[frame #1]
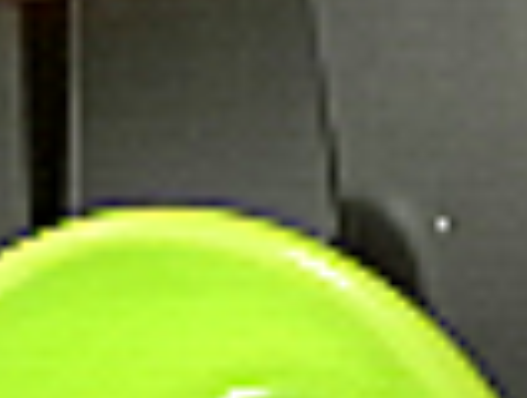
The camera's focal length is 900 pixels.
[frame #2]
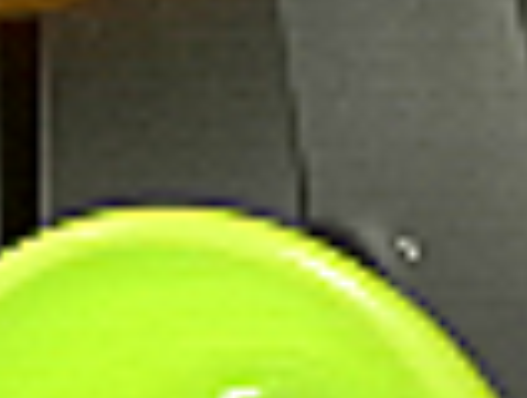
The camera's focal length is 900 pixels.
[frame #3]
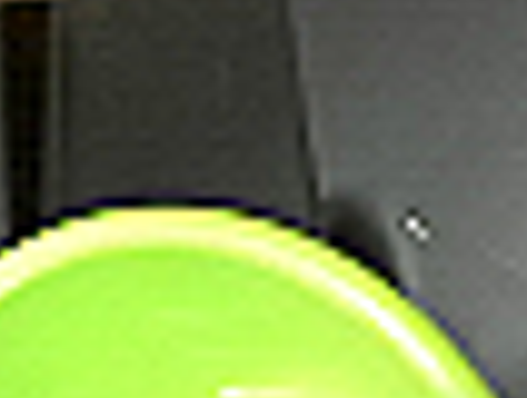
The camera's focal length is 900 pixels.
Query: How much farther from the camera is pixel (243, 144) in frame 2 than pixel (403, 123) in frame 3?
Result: 0.086 m
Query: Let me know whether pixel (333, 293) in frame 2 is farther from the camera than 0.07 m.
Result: yes
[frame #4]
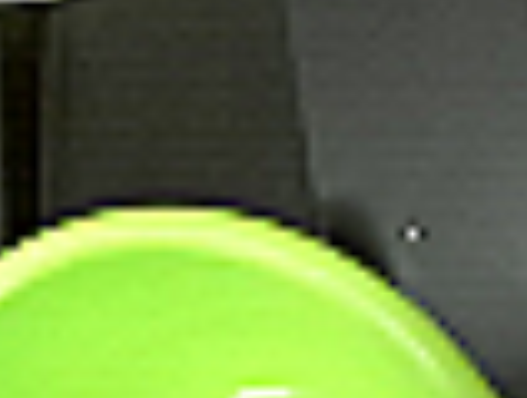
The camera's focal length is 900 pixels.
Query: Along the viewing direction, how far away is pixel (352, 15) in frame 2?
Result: 0.466 m
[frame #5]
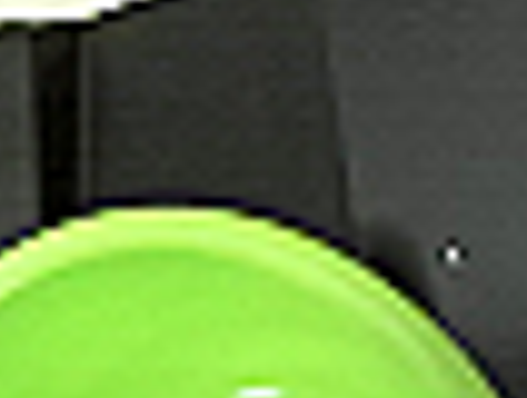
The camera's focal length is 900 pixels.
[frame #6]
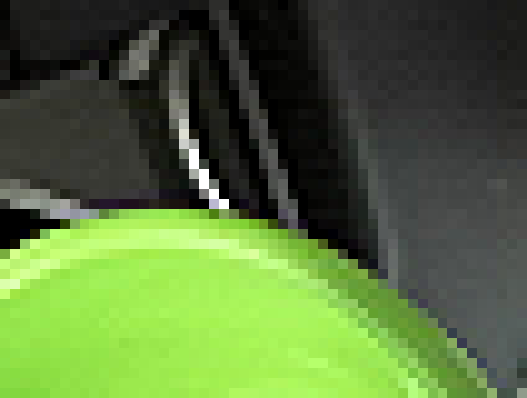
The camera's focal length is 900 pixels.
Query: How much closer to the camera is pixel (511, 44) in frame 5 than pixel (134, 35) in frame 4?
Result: 0.160 m
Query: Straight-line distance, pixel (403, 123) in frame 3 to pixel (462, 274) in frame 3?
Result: 0.081 m
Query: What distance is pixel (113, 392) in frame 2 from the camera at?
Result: 0.164 m
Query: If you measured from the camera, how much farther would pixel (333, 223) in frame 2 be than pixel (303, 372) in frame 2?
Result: 0.295 m
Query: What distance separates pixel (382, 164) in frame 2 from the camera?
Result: 0.444 m
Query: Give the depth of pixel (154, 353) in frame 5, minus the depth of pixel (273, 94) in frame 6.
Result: -0.268 m
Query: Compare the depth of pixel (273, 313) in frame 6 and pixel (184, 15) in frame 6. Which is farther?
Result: pixel (184, 15) in frame 6
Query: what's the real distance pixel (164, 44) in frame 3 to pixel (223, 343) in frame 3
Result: 0.428 m
